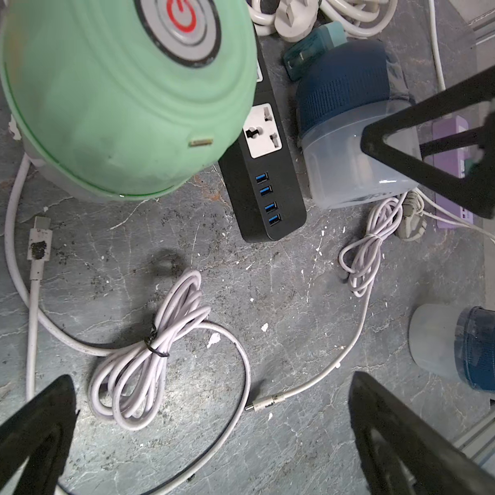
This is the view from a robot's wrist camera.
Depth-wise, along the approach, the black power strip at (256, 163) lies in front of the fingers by 0.143 m.
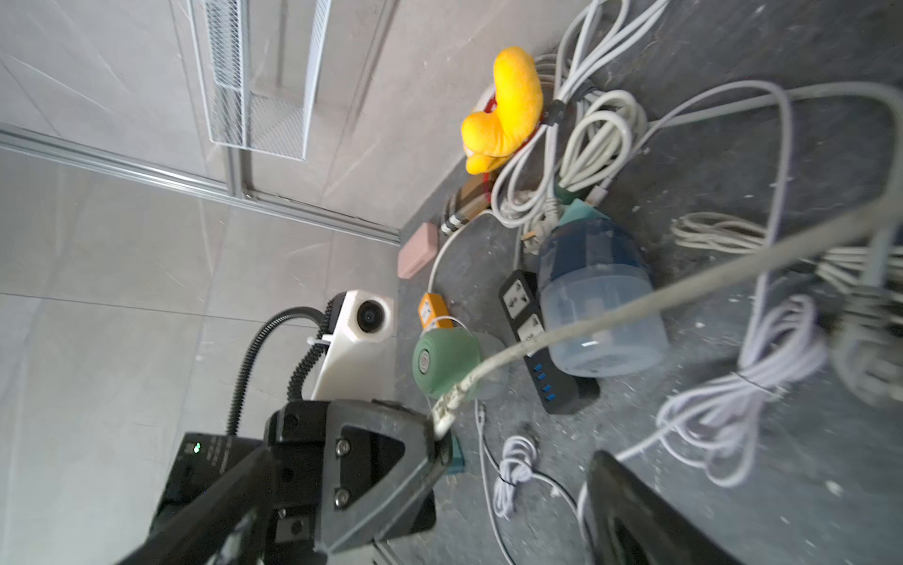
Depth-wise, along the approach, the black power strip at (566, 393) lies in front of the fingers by 0.169 m.
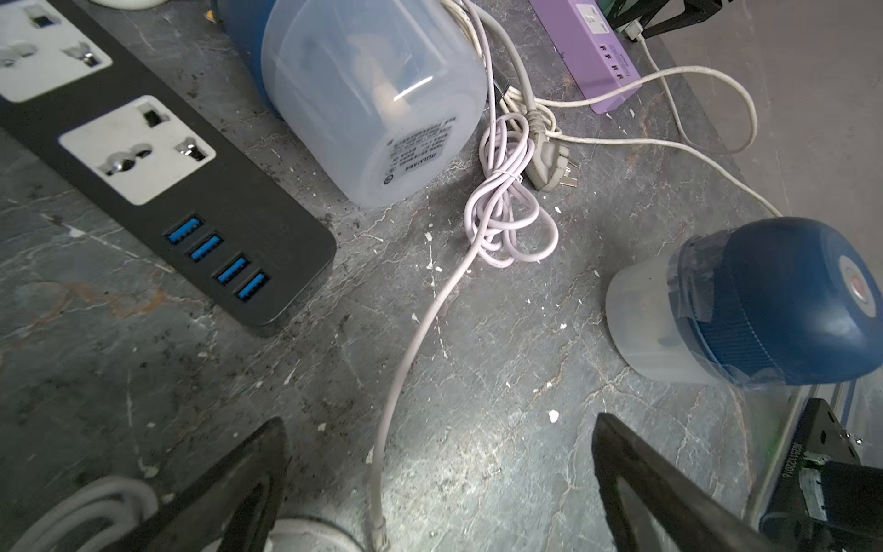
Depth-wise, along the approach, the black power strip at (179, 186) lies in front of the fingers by 0.056 m.
